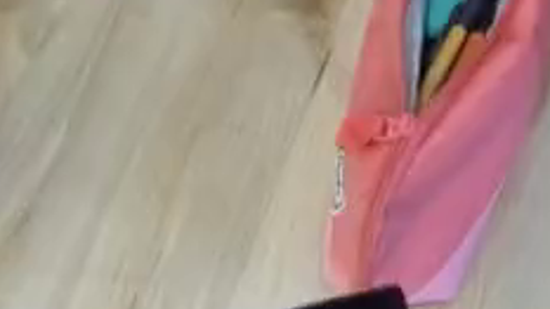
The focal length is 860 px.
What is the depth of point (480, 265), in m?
0.48
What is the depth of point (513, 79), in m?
0.42
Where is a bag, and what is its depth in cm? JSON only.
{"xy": [428, 149], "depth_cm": 40.1}
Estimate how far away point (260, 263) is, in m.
0.49
